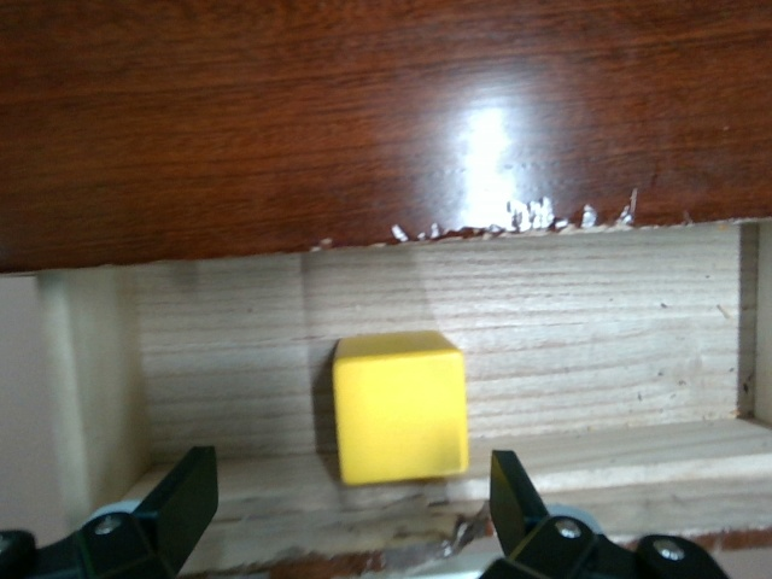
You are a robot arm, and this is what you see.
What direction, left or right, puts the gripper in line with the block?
Right.
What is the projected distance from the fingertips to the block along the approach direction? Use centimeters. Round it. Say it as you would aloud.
Two centimetres.
